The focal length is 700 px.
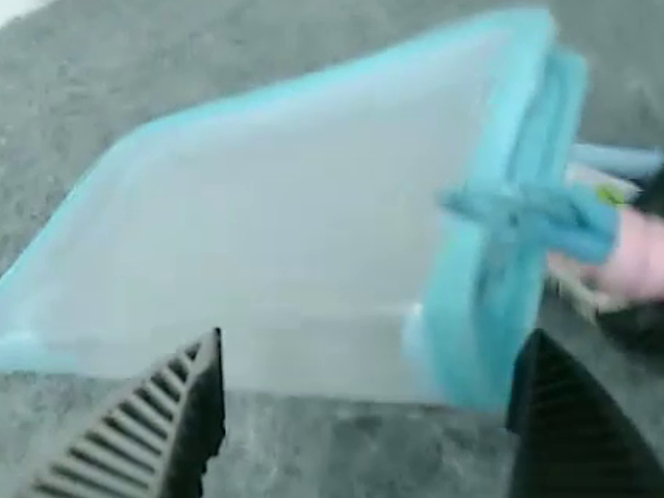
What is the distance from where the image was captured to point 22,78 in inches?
14.94

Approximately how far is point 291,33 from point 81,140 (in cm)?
11.9

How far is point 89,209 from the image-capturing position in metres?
0.275

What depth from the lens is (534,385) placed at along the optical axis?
11.0 cm

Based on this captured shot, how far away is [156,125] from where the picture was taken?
315mm

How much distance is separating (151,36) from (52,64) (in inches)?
2.30

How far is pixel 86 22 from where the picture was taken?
399 mm

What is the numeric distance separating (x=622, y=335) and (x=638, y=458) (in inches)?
1.77

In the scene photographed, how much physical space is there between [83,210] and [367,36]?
0.162 meters

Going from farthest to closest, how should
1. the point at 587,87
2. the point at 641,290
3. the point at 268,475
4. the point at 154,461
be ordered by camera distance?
the point at 587,87 > the point at 268,475 > the point at 641,290 > the point at 154,461

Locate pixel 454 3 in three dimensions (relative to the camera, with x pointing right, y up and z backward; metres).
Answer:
(0.060, 0.120, -0.346)

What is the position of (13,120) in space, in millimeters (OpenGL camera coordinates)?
(-167, 67, -361)

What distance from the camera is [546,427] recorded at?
100mm

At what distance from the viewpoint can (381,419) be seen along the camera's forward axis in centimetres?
23.2

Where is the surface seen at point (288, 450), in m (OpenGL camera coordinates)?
(-0.014, -0.066, -0.232)

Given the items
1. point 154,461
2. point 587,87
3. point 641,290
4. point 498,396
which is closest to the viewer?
point 154,461

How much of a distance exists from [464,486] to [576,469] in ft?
0.437

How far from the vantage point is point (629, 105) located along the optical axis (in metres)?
0.289

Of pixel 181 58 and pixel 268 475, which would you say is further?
pixel 181 58

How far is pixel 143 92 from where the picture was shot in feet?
1.158

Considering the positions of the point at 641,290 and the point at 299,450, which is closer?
the point at 641,290

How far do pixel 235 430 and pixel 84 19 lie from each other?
278 mm
